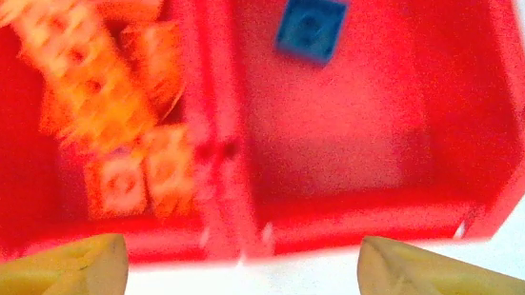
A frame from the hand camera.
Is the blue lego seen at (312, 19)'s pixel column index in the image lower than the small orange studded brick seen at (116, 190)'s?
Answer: no
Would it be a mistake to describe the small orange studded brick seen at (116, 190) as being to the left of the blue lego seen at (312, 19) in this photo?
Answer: no
